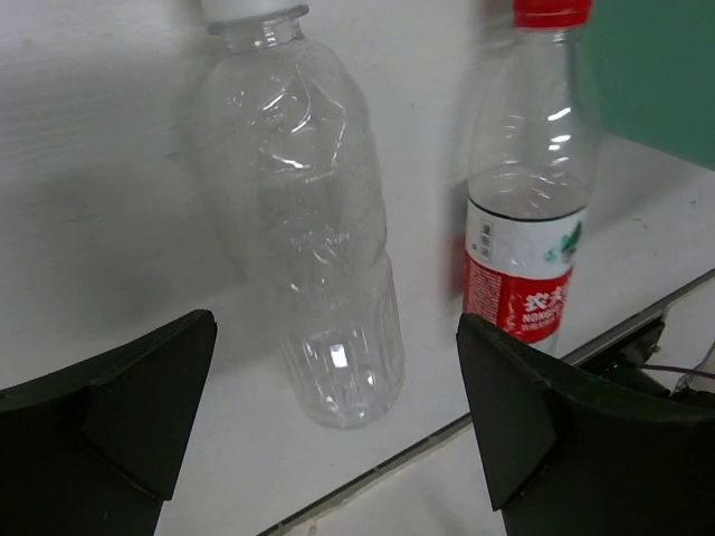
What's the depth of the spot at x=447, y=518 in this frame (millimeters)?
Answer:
510 millimeters
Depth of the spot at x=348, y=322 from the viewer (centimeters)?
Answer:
20.5 centimeters
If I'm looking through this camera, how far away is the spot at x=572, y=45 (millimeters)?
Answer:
237 millimeters
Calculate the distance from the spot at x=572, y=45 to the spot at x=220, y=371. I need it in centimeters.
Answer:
26.3 centimeters
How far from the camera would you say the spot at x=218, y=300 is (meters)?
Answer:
0.218 meters
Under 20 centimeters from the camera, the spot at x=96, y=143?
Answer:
Yep
